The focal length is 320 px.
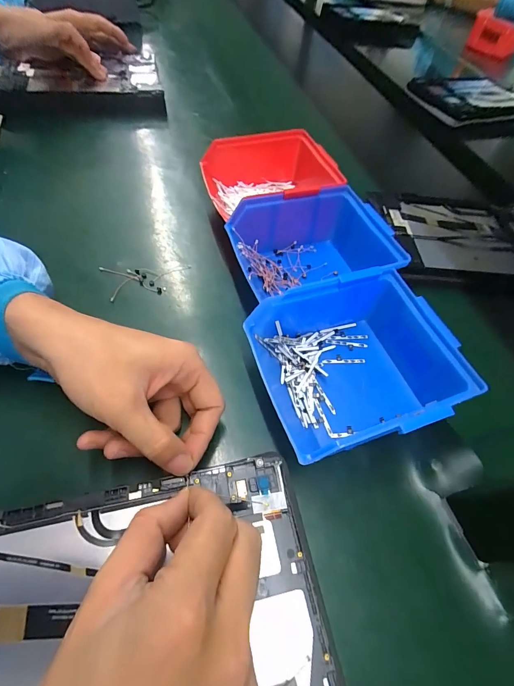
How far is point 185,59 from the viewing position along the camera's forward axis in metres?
0.701

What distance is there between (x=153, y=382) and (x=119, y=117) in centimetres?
53.0

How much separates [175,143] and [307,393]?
1.470 ft

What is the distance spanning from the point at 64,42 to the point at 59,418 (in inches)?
22.60

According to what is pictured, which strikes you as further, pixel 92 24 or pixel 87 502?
pixel 92 24

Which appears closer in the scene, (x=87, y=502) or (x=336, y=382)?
(x=87, y=502)

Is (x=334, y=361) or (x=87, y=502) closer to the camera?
(x=87, y=502)

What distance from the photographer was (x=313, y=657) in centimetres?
16.6

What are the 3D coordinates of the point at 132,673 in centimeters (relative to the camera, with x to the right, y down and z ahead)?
(-4.2, 11.0, 10.4)

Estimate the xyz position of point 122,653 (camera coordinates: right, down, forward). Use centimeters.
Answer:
(-4.7, 10.8, 10.8)

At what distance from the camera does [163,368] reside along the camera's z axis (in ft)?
0.671

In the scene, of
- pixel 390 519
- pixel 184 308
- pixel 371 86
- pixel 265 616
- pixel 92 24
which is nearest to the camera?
pixel 265 616

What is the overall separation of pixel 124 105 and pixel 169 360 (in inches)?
21.06

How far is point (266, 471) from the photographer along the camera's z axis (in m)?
0.213

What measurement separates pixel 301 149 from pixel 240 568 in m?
0.432

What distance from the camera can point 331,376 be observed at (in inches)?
11.23

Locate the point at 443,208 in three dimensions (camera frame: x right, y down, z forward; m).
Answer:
(0.248, -0.178, 0.437)

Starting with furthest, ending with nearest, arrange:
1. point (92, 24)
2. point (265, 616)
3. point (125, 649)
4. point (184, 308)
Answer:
point (92, 24) → point (184, 308) → point (265, 616) → point (125, 649)

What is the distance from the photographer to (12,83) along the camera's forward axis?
1.671ft

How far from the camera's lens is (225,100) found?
60.8 cm

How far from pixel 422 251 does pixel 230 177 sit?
0.846 ft

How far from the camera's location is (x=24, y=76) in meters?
0.524

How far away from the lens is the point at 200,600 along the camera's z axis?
11.5 cm
